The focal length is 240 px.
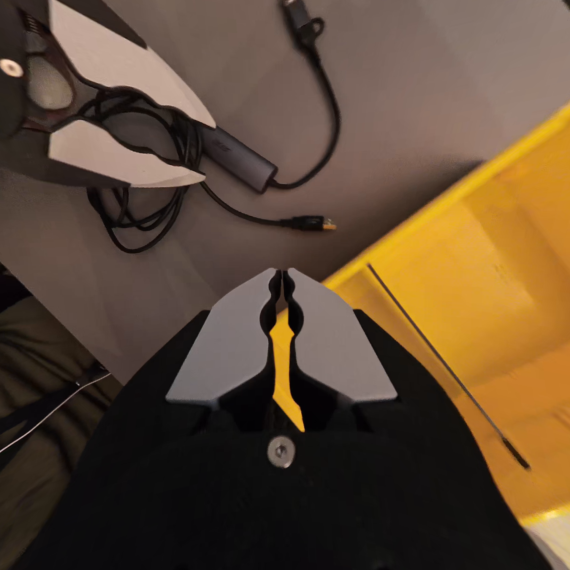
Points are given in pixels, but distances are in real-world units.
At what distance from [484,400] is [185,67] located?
43.3 centimetres

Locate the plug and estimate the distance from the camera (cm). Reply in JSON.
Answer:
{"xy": [311, 222], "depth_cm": 22.8}

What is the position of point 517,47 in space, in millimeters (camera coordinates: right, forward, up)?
(180, 185, 184)

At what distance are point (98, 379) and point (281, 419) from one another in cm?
29.9

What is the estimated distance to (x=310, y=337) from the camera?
8.4 cm

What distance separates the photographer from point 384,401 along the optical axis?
0.210 feet

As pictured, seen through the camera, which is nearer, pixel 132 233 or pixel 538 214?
pixel 538 214

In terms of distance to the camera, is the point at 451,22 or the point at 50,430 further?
the point at 50,430

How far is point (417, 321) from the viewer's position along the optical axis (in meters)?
0.242

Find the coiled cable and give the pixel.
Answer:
(139, 215)

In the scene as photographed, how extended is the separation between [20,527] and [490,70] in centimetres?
63.6

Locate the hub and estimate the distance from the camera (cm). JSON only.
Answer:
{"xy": [243, 157], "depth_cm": 22.5}

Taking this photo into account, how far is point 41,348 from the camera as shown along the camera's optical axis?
1.180 feet

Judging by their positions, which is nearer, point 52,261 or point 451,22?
point 451,22

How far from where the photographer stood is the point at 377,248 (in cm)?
14.1

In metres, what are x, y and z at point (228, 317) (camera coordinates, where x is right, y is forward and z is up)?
(-0.022, 0.093, -0.013)

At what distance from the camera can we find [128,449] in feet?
0.177

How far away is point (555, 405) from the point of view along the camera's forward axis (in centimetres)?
19.4

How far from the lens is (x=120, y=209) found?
0.907ft

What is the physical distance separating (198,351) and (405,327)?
22.7 centimetres
